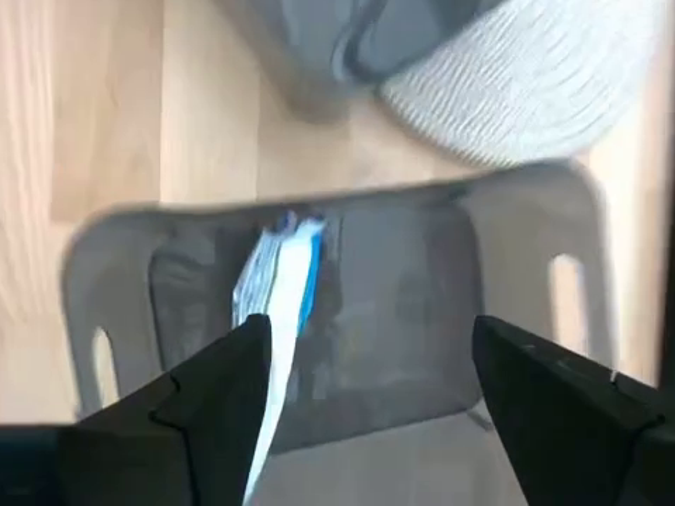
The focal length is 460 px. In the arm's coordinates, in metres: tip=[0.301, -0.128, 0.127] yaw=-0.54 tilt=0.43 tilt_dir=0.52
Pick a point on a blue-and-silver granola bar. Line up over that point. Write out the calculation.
Blue-and-silver granola bar: at (283, 281)
Where the gripper would land: (304, 299)
Gap right in the picture ≈ -0.010 m
Gap up in the picture ≈ 0.008 m
Picture right, in the arm's axes = (cos(yaw), sin(yaw)) = (cos(-0.54), sin(-0.54)) = (0.858, -0.514)
Picture up, in the arm's axes = (-sin(yaw), cos(yaw)) = (0.514, 0.858)
Move = gap right × picture right + gap up × picture up = -0.010 × (0.858, -0.514) + 0.008 × (0.514, 0.858) = (-0.004, 0.012) m
Target = tip + move = (0.301, -0.128) + (-0.004, 0.012) = (0.297, -0.116) m
Distance to move = √((-0.004)² + 0.012²) = 0.013 m
Lined up already (within 0.02 m)? 0.013 < 0.02, so yes
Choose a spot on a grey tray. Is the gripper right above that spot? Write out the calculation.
Grey tray: at (512, 267)
Where the gripper would land: (304, 299)
Gap right in the picture ≈ 0.106 m
Gap up in the picture ≈ 0.014 m
Picture right, in the arm's axes = (cos(yaw), sin(yaw)) = (cos(-0.54), sin(-0.54)) = (0.858, -0.514)
Picture up, in the arm's axes = (-sin(yaw), cos(yaw)) = (0.514, 0.858)
Move = gap right × picture right + gap up × picture up = 0.106 × (0.858, -0.514) + 0.014 × (0.514, 0.858) = (0.098, -0.042) m
Target = tip + move = (0.301, -0.128) + (0.098, -0.042) = (0.399, -0.170) m
Distance to move = √(0.098² + (-0.042)²) = 0.107 m
Lined up (within 0.02 m)? 0.107 ≥ 0.02, so no
